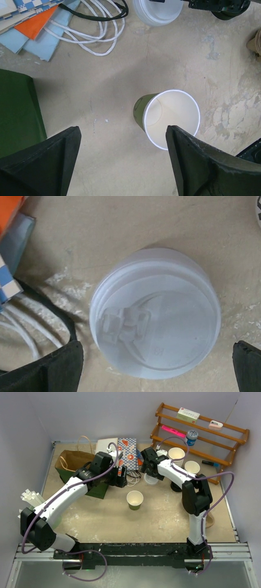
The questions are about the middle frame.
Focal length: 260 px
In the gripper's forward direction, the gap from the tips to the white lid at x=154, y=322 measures 21 mm.
